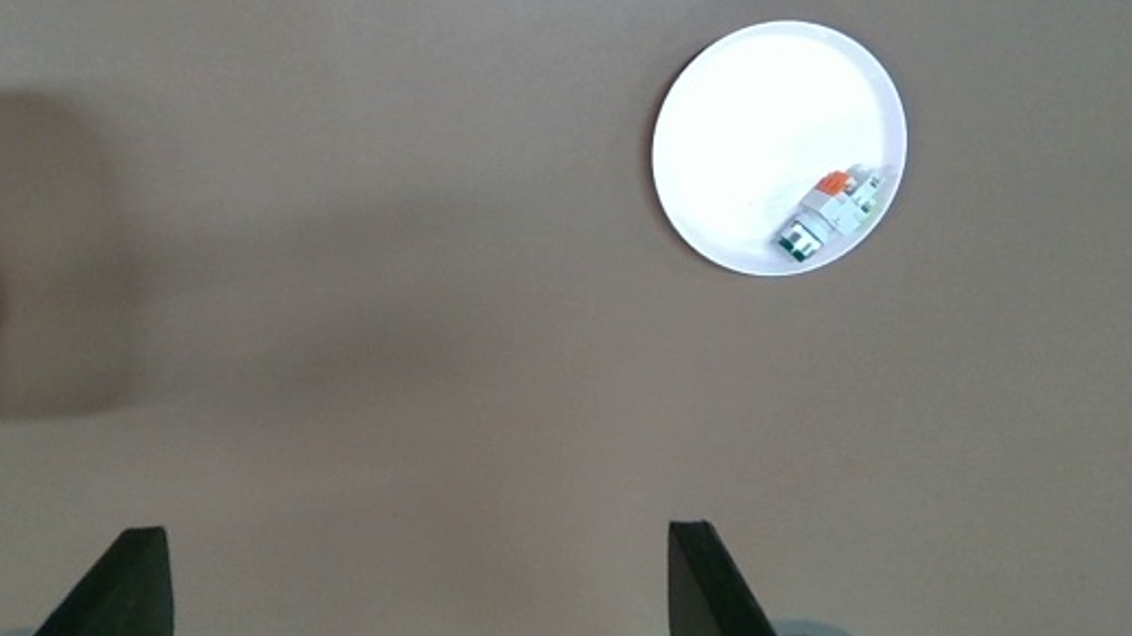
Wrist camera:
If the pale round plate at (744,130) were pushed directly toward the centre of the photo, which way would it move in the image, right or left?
Left.
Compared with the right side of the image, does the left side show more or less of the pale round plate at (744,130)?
Less.
